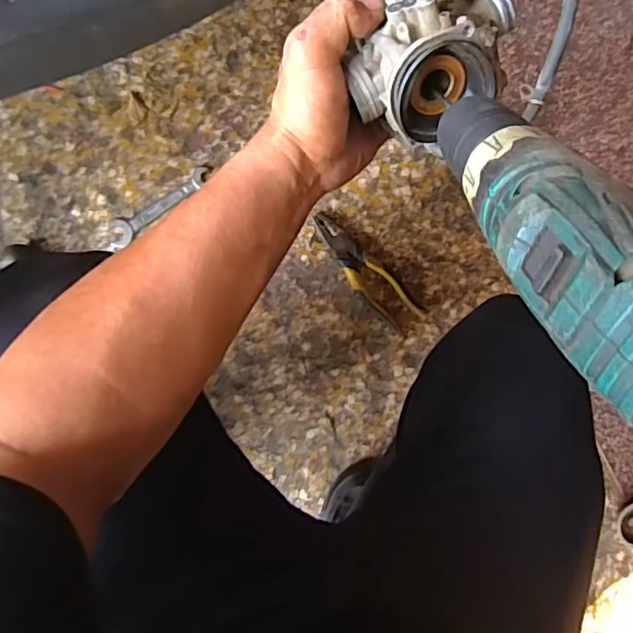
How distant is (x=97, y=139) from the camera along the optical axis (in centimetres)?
69.8

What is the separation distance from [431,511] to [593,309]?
1.035ft

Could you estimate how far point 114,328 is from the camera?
0.944ft

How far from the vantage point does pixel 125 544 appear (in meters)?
0.38

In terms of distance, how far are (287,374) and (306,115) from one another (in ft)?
1.57

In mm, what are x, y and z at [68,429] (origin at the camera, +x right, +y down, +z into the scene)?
(-108, 47, 278)

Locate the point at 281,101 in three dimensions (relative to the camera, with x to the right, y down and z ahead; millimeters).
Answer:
(-18, -123, 309)

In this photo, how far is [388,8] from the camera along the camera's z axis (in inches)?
11.41

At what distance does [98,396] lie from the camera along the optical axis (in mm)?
283

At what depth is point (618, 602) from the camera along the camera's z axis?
31.73 inches

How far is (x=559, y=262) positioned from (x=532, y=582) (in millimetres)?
350

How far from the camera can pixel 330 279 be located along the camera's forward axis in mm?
735

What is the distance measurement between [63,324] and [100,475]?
0.07 m

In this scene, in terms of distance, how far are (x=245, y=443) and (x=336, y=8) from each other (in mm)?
568

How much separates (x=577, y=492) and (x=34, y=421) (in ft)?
1.33

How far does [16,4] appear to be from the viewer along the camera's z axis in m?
0.37

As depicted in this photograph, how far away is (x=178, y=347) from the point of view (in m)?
0.30

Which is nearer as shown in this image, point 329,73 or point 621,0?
point 329,73

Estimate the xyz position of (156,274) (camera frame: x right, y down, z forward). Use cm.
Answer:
(-7.8, -2.4, 29.7)
